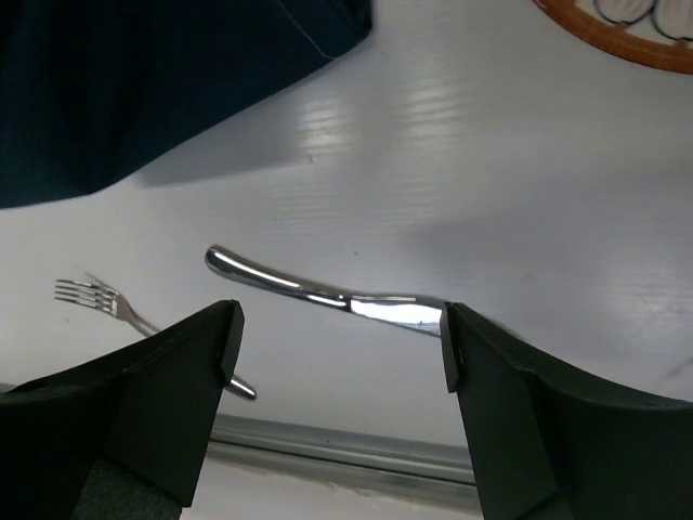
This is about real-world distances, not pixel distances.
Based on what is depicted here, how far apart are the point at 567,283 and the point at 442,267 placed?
67 mm

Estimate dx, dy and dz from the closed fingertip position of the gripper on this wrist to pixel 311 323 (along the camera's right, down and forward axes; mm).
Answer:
(-25, 27, 145)

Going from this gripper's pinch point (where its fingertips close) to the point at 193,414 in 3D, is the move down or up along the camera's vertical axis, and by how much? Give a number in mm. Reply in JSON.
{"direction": "down", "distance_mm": 23}

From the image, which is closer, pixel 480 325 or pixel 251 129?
pixel 480 325

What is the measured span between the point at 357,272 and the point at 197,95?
14.3cm

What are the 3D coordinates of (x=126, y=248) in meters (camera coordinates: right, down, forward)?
(-0.185, -0.007, 0.340)

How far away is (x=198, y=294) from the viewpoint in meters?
0.33

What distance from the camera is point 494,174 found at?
0.22 meters

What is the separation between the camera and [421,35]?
8.32 inches

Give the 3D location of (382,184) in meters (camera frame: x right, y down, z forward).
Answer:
(0.015, -0.041, 0.244)

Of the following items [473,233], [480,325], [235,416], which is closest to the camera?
[480,325]

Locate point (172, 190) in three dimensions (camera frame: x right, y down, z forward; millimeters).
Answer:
(-131, -48, 302)

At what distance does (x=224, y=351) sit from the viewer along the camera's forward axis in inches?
5.42

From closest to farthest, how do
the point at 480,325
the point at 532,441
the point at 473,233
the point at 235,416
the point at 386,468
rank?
the point at 532,441 → the point at 480,325 → the point at 473,233 → the point at 386,468 → the point at 235,416

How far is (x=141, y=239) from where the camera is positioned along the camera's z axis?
0.33m

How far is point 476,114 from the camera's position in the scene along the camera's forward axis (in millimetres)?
214

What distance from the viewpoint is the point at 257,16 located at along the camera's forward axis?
8.84 inches

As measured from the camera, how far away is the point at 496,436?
0.10 metres

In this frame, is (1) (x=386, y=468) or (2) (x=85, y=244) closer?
(1) (x=386, y=468)

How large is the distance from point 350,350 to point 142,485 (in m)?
0.21

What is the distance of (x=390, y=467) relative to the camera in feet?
1.02

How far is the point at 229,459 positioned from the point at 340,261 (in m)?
0.23

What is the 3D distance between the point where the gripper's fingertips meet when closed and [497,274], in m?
0.12

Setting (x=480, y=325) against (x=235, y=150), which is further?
(x=235, y=150)

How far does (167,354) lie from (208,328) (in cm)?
2.6

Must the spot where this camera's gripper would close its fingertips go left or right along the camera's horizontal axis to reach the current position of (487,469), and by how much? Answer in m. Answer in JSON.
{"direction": "right", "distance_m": 0.038}

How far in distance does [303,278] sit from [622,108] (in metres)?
0.20
